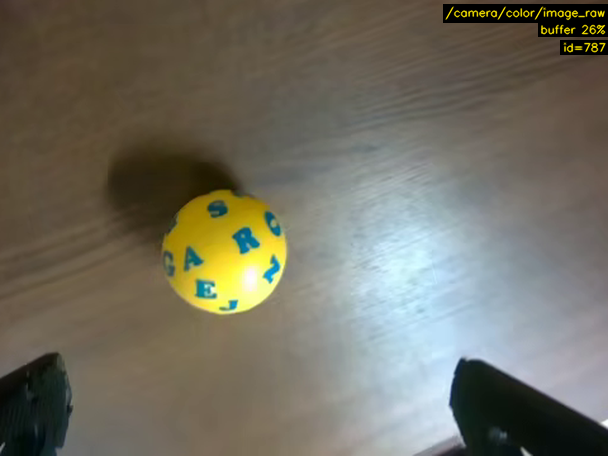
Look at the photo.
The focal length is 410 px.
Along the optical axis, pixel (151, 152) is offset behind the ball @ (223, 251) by 3 cm.
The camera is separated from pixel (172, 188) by 23 cm.
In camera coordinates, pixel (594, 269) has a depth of 36 cm.
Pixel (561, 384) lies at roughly 40 cm from the camera.
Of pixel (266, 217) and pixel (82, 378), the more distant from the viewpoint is pixel (82, 378).
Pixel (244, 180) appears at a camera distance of 24 cm.
